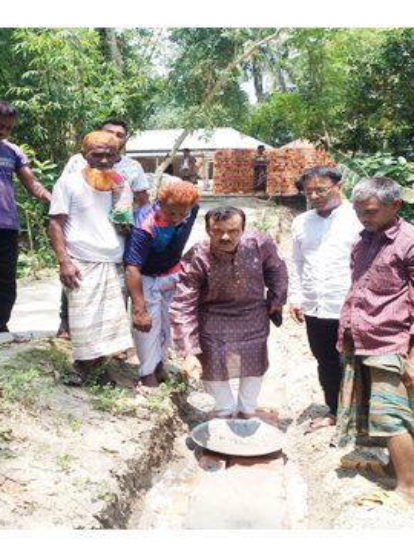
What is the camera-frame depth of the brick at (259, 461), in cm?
368.3
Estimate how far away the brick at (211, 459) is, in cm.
372.2
